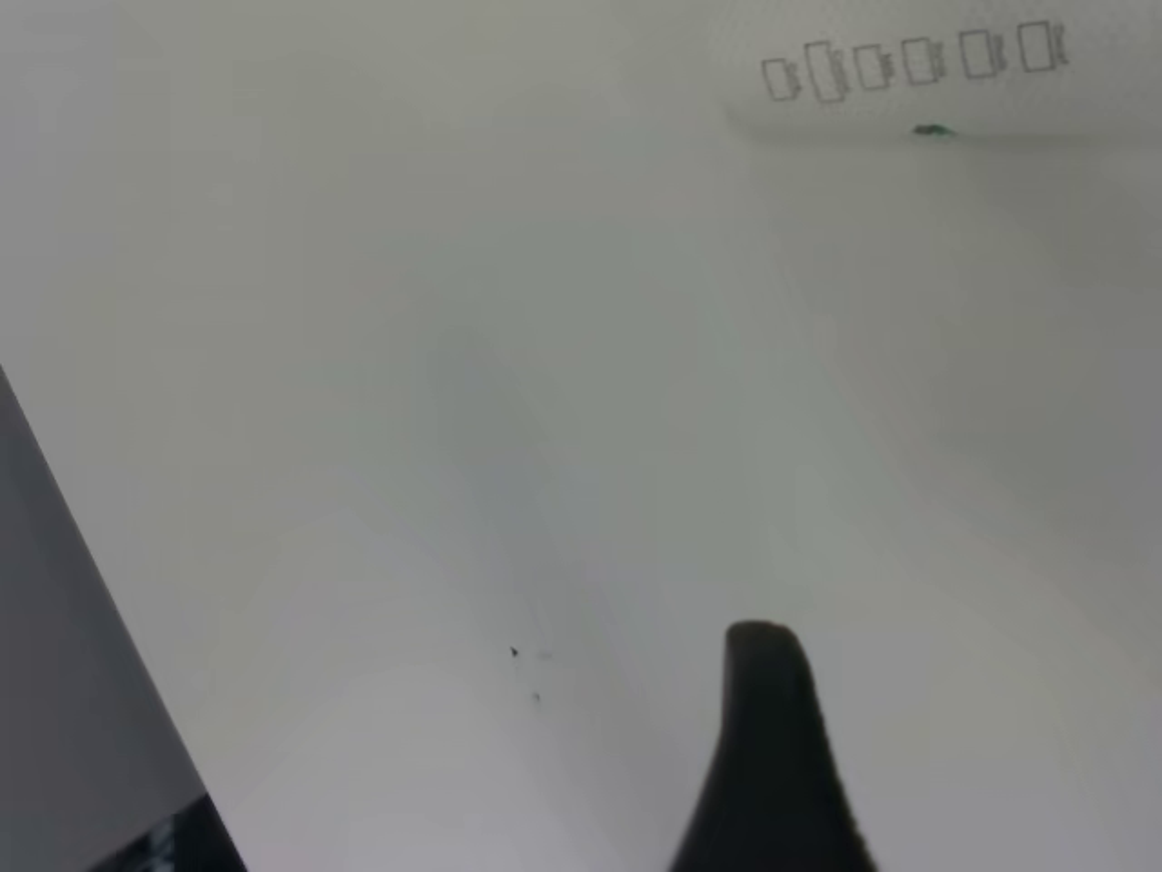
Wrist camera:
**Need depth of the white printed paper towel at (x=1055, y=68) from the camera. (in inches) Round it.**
13 in

